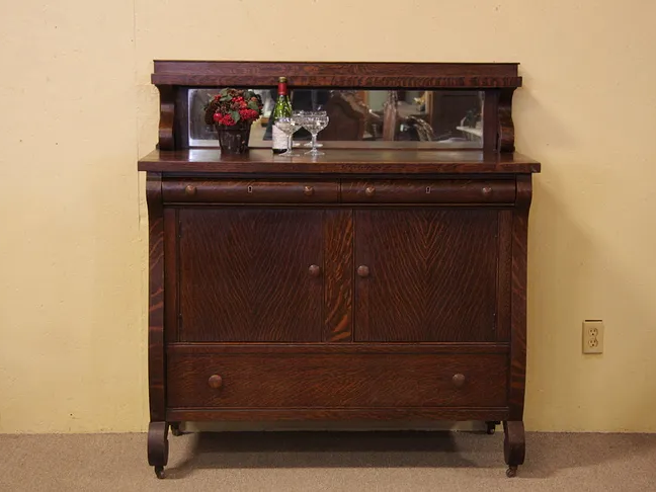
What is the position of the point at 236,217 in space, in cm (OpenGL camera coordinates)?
(-27, 8, -295)

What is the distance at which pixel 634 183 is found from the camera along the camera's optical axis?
3.35 meters

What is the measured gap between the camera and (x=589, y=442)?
11.1 feet

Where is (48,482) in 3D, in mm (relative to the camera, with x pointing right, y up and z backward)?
(-837, -707, -3039)

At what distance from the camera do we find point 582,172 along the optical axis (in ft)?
11.0

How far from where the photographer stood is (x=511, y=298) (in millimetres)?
2997

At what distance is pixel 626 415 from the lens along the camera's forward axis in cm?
346

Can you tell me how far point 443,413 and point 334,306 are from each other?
0.47 m

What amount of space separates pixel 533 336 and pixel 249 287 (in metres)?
1.03

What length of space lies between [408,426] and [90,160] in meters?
1.39

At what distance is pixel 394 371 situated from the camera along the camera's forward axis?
3021 millimetres

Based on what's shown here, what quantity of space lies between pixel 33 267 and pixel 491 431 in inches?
64.2

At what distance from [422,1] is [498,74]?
0.34 metres

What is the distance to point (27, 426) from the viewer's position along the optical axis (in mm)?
3431

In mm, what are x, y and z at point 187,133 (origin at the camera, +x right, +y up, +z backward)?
(-455, 366, -3289)

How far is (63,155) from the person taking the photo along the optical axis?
10.9 feet

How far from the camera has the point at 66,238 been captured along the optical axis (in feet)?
11.0

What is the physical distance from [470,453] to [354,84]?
4.09 feet
